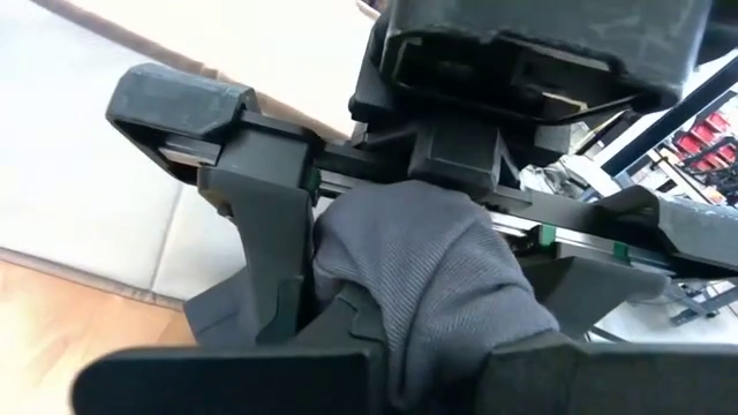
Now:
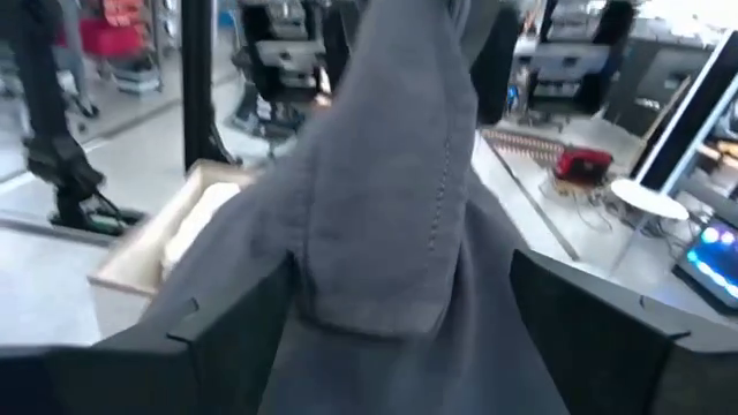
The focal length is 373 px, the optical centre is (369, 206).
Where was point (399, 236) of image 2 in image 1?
moved
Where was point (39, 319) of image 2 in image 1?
out of view
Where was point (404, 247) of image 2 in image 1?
moved
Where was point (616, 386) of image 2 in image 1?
on the gripper
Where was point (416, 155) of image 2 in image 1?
moved
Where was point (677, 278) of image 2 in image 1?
hidden
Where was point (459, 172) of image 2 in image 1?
moved
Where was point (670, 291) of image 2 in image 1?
hidden
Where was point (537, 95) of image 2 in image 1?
moved
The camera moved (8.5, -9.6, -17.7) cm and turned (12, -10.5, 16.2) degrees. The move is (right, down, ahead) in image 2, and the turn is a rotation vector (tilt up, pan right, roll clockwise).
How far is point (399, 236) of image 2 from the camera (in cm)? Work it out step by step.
In image 1: it moved, so can't triangulate
Estimated depth ≈ 9.8 cm
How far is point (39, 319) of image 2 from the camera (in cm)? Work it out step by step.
In image 1: out of view, so can't triangulate
Estimated depth ≈ 57.5 cm
